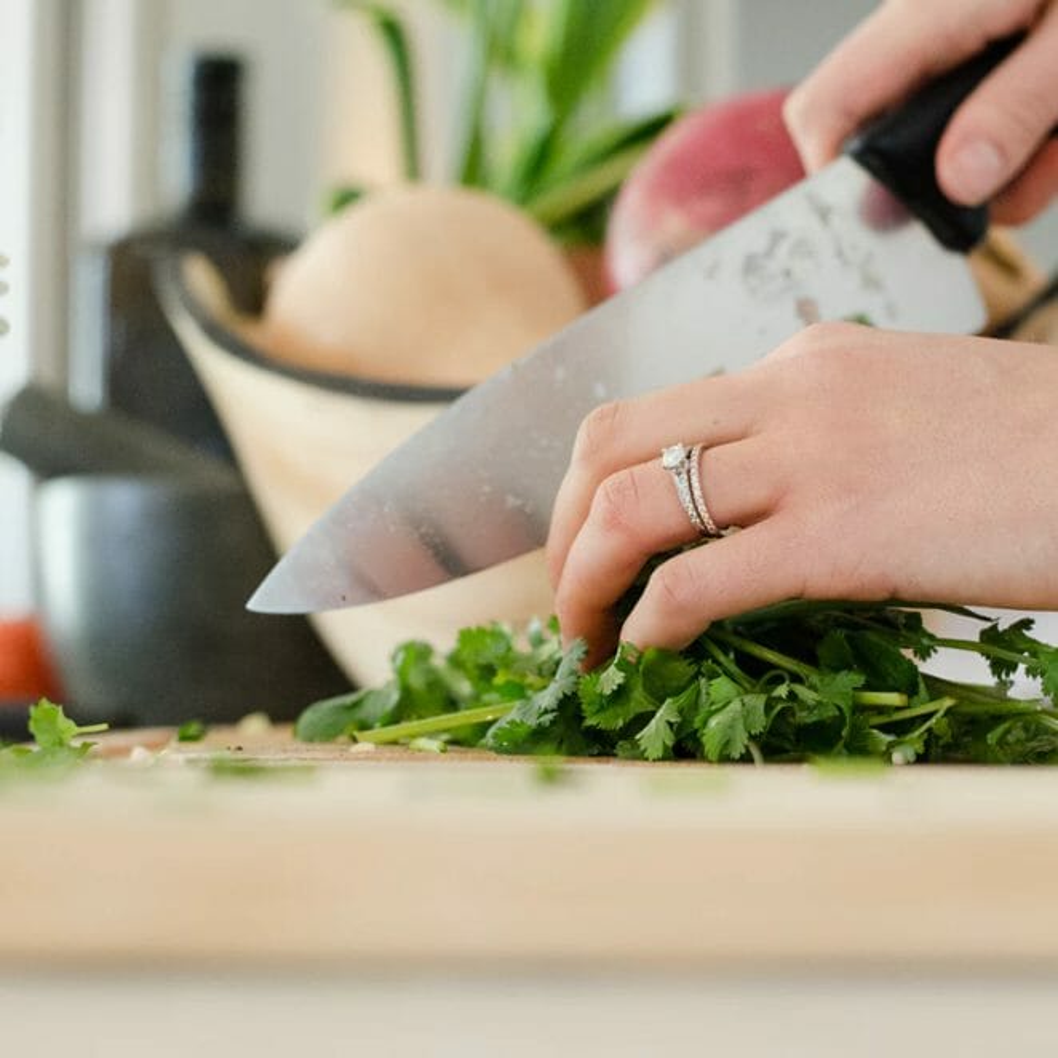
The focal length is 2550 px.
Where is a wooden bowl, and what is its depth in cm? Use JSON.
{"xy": [323, 462], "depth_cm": 79.0}
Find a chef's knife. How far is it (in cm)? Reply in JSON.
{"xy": [652, 347], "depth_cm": 66.3}
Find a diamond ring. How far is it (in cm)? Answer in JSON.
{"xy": [689, 486], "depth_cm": 56.8}
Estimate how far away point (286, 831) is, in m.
0.434
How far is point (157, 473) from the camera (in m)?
0.844
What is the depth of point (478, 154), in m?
1.103
